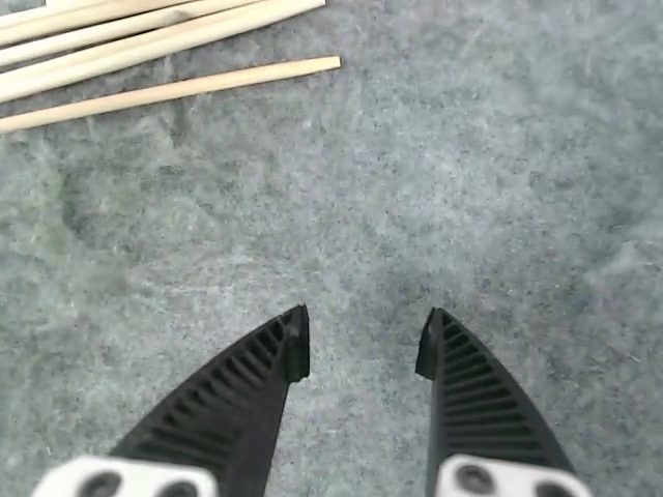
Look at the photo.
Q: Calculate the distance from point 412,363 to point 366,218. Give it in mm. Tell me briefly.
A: From point 412,363 to point 366,218 it is 54 mm.
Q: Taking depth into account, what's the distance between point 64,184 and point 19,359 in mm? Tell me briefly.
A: The real-world distance between point 64,184 and point 19,359 is approximately 68 mm.
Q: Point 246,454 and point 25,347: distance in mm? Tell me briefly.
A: Measured point to point, point 246,454 and point 25,347 are 135 mm apart.
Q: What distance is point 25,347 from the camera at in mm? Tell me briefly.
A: In this image, the depth of point 25,347 is roughly 174 mm.
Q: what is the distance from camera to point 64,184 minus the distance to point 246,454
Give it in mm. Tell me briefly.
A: The extra depth of point 64,184 over point 246,454 is 99 mm.
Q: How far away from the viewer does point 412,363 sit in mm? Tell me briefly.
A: The estimated depth of point 412,363 from the camera is 161 mm.
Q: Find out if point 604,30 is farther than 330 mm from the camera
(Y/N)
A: N.
